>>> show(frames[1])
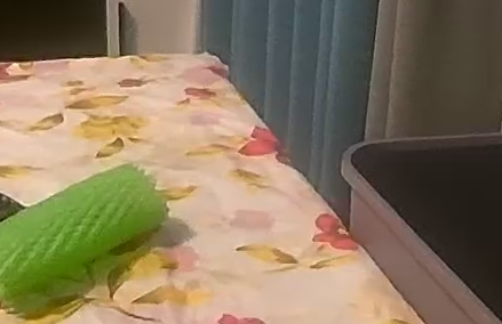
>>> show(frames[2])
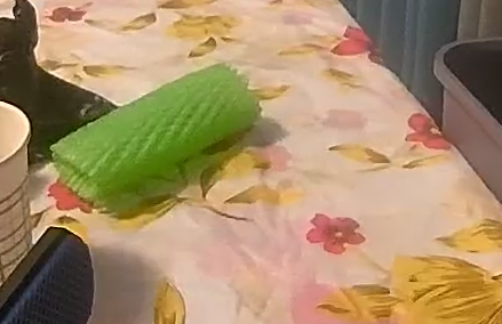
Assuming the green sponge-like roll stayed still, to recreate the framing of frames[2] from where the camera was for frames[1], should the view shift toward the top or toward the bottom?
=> Toward the bottom.
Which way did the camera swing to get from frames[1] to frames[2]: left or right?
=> Left.
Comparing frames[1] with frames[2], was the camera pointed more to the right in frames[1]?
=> Yes.
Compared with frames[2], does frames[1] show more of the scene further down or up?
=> Up.
